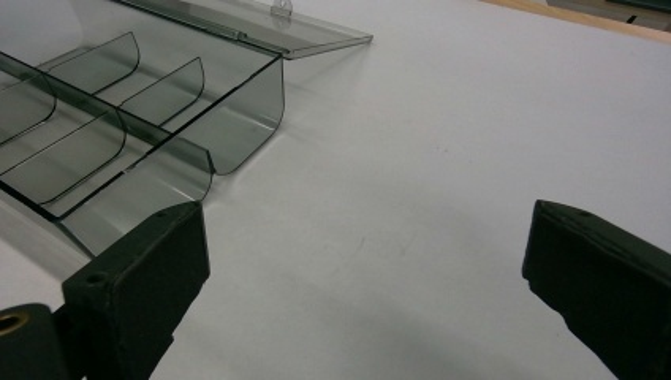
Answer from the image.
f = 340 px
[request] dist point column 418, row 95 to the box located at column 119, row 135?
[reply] About 18.3 centimetres.
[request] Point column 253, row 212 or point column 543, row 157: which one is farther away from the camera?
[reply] Point column 543, row 157.
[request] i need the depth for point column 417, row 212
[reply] About 16.7 centimetres.
